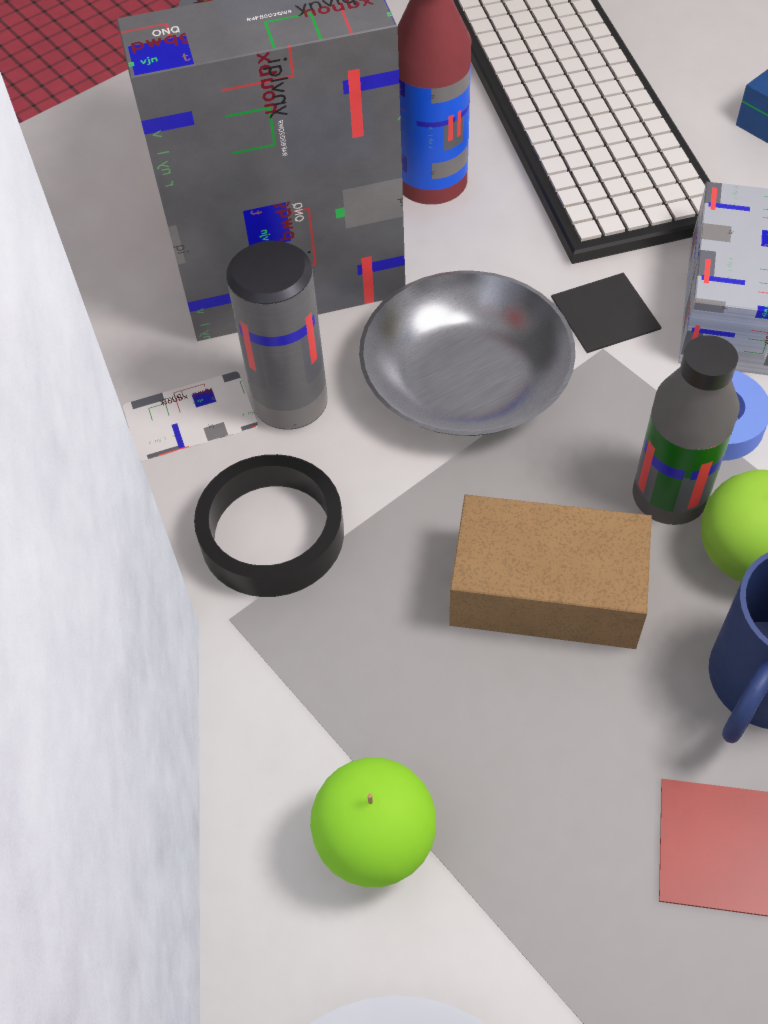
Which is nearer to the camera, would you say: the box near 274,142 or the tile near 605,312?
The box.
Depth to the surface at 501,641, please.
About 723 mm.
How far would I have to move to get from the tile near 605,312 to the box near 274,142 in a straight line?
About 277 mm.
